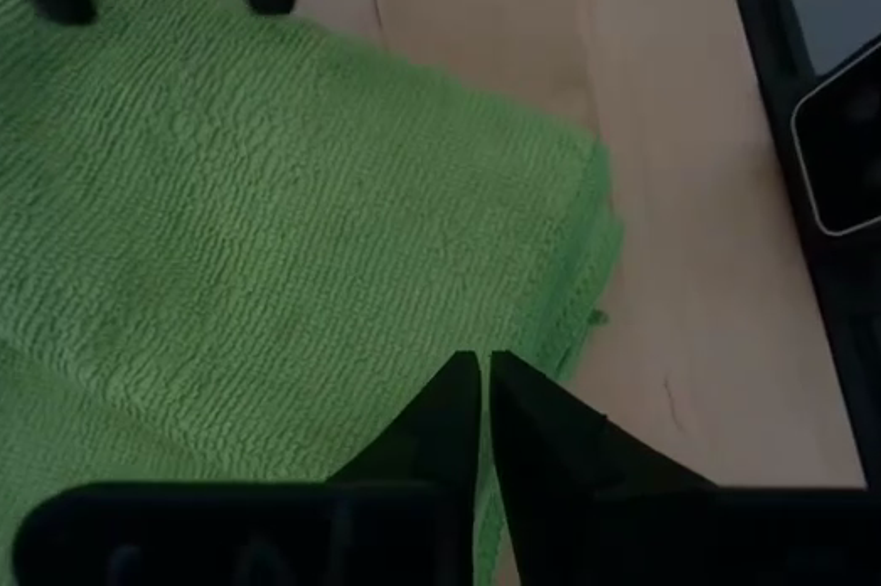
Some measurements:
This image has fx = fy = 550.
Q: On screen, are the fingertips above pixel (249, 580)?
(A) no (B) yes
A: B
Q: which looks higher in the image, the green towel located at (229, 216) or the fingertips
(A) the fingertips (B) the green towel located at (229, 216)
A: B
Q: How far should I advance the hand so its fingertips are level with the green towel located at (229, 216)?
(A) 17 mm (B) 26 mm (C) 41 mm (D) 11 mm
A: C
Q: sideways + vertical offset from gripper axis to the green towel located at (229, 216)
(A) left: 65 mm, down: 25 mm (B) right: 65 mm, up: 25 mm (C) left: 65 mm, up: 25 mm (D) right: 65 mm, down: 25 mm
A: C
